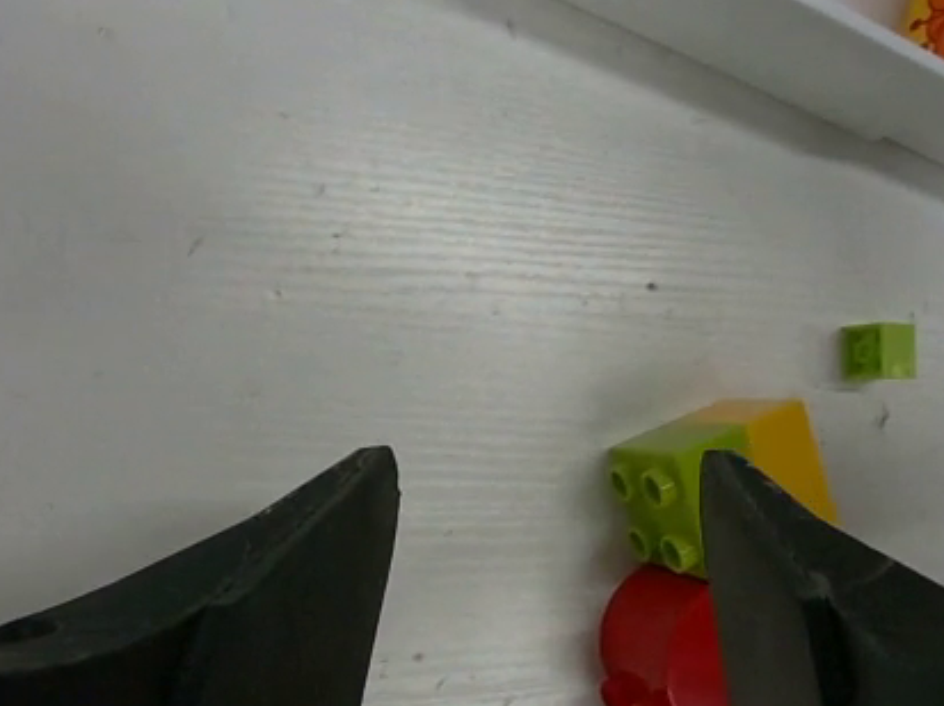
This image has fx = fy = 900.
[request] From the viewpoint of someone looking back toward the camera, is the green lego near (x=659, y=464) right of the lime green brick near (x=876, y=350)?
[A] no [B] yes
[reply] B
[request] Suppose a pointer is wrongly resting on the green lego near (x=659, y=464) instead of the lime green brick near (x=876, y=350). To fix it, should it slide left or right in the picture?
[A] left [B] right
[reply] B
